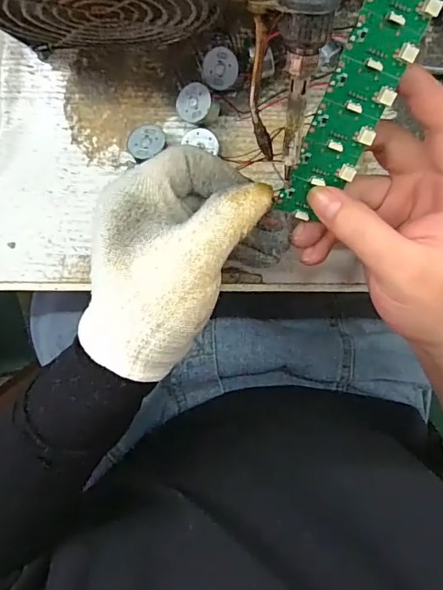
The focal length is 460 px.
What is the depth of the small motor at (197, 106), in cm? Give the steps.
Edge pixels: (175, 107), (219, 107)
Real size ≈ 2.7 cm
Size in the image = 219 − 175 = 44 px
Distance = focal length × real size / size in the image = 460 × 2.7 / 44 = 28.2 cm
